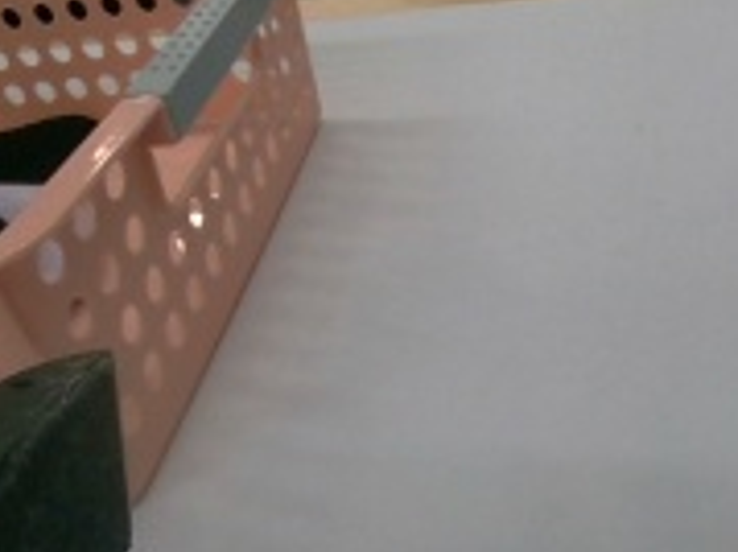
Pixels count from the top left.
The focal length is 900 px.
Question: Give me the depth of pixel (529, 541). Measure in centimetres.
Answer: 19.1 centimetres

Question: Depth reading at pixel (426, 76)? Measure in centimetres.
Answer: 37.3 centimetres

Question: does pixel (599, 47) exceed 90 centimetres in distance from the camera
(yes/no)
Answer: no

